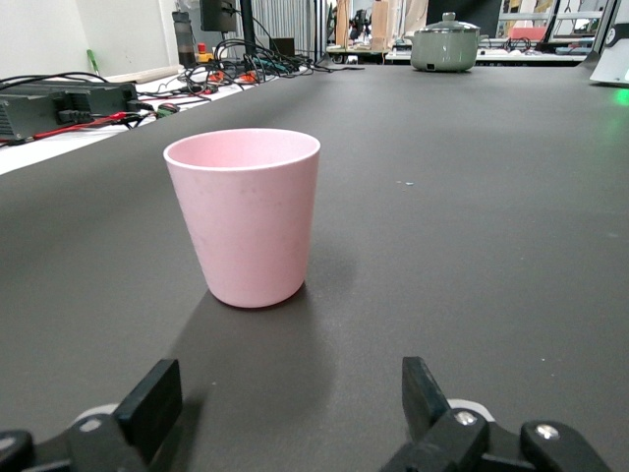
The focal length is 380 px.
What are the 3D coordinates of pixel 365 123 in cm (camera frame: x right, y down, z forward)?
(7.8, -19.1, 62.4)

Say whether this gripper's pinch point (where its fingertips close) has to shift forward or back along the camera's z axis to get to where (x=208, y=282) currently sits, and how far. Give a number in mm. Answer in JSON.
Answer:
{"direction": "forward", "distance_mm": 50}

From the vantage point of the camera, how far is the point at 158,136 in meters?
0.560

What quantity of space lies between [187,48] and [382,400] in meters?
1.948

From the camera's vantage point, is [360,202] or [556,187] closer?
[360,202]

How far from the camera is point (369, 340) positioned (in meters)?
0.186

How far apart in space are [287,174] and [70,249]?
0.193m

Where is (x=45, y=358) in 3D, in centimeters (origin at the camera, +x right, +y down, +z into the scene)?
(-12.8, 5.6, 17.7)

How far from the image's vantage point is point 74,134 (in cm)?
60.3

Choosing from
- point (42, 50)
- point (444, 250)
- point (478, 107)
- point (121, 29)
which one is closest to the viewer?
point (444, 250)

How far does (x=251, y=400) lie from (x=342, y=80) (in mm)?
1179

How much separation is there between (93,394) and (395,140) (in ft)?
1.527

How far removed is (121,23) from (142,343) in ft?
9.737

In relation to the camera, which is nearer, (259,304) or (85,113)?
(259,304)

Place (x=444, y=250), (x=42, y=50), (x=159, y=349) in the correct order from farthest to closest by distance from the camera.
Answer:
1. (x=42, y=50)
2. (x=444, y=250)
3. (x=159, y=349)

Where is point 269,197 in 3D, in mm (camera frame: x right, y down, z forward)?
(-21, -19, 171)

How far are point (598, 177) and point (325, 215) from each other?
297 millimetres

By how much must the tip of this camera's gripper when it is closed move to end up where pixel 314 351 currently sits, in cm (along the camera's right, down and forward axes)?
(0.9, -0.9, 1.7)

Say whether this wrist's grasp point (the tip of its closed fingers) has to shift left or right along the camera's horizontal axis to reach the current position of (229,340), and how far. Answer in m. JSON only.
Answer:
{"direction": "left", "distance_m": 0.033}

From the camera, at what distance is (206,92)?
3.259 ft

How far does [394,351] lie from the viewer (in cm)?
18.0

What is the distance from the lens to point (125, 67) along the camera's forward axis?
259.9 cm

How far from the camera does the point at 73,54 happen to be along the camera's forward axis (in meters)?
2.466

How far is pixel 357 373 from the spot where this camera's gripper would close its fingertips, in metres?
0.028

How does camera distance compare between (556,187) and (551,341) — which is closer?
(551,341)

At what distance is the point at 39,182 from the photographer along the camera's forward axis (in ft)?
1.288

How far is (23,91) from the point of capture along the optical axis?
60.5cm
